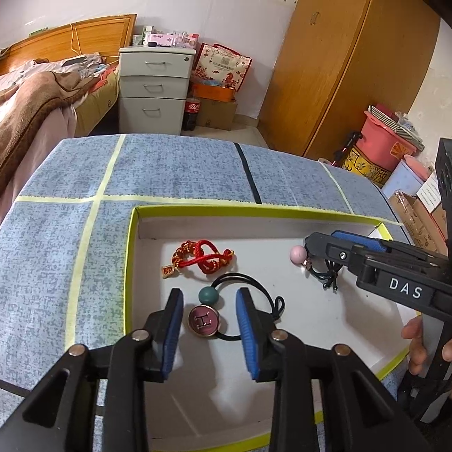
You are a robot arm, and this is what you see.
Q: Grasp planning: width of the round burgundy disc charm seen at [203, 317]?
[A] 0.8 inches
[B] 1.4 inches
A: [A] 0.8 inches
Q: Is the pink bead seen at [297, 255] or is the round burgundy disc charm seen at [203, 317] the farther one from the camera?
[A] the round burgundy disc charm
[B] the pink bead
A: [B] the pink bead
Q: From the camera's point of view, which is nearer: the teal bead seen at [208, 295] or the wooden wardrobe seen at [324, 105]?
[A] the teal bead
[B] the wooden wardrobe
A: [A] the teal bead
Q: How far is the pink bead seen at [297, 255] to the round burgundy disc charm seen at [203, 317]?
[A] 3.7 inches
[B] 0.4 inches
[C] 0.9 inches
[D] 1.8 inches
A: [A] 3.7 inches
